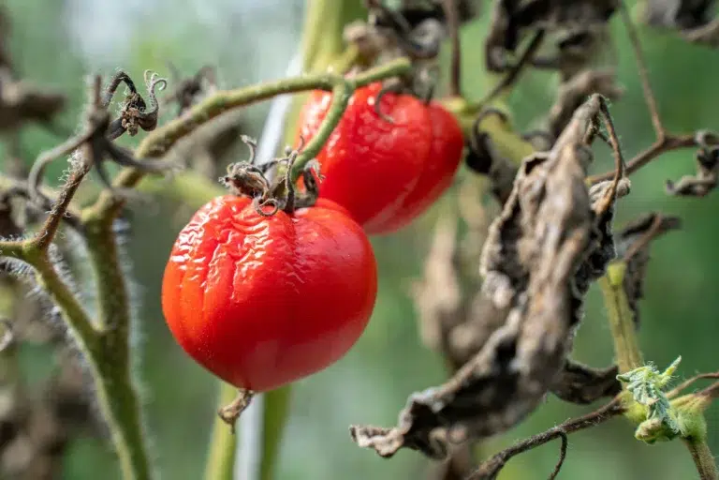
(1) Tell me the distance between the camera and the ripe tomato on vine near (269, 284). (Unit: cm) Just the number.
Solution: 24.7
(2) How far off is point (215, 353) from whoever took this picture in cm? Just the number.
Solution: 25.2
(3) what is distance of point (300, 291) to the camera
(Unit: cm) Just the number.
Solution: 24.8
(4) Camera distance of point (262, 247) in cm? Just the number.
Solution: 25.0
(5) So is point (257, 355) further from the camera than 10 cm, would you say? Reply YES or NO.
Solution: YES
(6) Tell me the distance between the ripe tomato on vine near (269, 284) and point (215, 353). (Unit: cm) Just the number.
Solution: 2.0
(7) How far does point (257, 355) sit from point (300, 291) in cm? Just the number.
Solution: 1.8
